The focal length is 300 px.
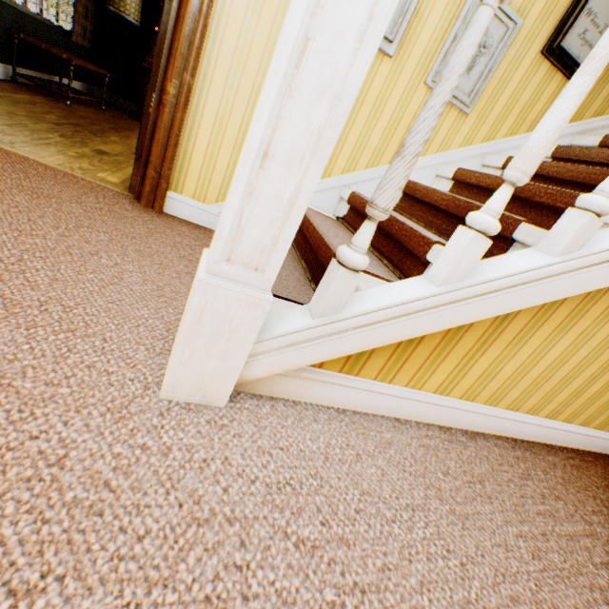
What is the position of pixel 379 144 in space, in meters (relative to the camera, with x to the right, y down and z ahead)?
(0.57, -1.22, 2.32)

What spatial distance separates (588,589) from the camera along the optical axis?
1.00m

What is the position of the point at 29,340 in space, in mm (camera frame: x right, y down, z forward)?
(-805, 105, 893)

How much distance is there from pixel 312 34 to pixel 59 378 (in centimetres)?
102

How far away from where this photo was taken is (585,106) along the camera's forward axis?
8.12ft

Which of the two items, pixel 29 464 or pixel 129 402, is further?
pixel 129 402

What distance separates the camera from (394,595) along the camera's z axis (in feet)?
2.41

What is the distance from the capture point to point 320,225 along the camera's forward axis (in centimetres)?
175

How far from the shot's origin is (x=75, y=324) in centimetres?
101

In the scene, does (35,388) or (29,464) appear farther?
(35,388)

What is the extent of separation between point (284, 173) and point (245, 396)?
745 millimetres

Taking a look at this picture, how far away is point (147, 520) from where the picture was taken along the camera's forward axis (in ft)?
2.13

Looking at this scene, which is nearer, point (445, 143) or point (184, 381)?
point (184, 381)

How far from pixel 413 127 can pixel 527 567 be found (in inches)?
53.7

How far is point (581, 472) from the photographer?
5.38 ft

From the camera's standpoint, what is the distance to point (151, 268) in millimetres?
1514

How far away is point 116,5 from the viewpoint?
16.0ft

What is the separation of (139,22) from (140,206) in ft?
17.5

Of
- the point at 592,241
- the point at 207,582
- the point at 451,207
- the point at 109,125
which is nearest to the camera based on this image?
the point at 207,582

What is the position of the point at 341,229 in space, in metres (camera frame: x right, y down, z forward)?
(0.24, -0.48, 1.97)

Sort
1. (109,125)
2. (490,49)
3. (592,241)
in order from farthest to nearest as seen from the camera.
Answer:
(109,125) → (490,49) → (592,241)

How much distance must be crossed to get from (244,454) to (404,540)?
0.52 m

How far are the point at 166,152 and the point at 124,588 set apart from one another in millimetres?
2180
